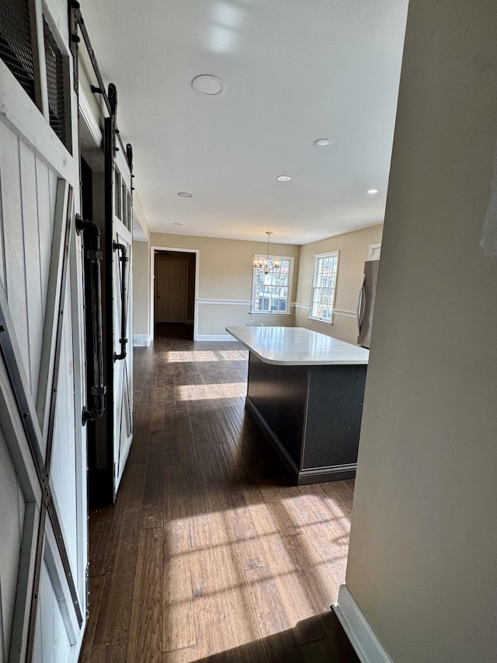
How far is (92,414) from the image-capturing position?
1216 millimetres

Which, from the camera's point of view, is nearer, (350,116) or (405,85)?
(405,85)

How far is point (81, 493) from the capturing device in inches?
46.6

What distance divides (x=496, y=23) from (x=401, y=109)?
33 centimetres

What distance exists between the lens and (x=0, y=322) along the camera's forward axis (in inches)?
22.6

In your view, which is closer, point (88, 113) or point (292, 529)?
point (88, 113)

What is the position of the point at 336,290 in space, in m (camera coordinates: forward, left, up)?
(6.39, -1.83, 0.85)

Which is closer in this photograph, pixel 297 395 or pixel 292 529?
pixel 292 529

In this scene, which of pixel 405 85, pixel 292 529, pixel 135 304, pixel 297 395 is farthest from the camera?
pixel 135 304

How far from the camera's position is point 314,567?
1581 millimetres

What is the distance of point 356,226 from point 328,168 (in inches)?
110

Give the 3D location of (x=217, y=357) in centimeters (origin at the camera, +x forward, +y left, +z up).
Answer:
(607, 62, -51)

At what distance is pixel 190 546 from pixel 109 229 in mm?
1786

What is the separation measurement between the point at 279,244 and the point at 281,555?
23.9 feet

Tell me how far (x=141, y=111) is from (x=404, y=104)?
182 centimetres

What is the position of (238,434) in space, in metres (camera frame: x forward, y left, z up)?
(2.96, 0.10, -0.99)

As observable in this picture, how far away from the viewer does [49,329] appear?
0.84m

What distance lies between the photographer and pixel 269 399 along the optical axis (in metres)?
2.94

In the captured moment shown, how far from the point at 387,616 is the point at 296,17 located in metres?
2.38

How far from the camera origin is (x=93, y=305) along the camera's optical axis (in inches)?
46.6

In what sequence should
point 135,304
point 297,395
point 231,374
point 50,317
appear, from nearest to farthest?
point 50,317 < point 297,395 < point 231,374 < point 135,304

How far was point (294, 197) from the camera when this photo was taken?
396 centimetres

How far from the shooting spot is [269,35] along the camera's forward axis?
1433 millimetres
